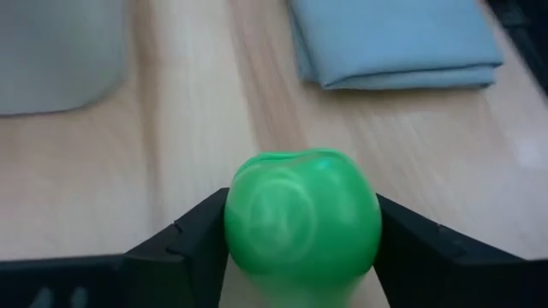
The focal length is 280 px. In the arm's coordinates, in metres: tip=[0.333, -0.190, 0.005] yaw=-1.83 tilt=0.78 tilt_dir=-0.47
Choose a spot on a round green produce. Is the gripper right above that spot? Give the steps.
Round green produce: at (301, 224)
Where the gripper would land: (301, 204)
Error right in the picture ≈ -0.011 m
Error up in the picture ≈ -0.014 m
Picture right, in the arm's axes = (cos(yaw), sin(yaw)) = (cos(-1.83), sin(-1.83)) = (-0.256, -0.967)
Picture up, in the arm's axes = (-sin(yaw), cos(yaw)) = (0.967, -0.256)
Move = error right * picture right + error up * picture up = -0.011 * (-0.256, -0.967) + (-0.014) * (0.967, -0.256) = (-0.011, 0.014) m
Target = tip + move = (0.333, -0.190) + (-0.011, 0.014) = (0.322, -0.176) m
Distance to move = sqrt((-0.011)^2 + 0.014^2) = 0.018 m
Lined up (within 0.02 m)? 0.018 < 0.02, so yes
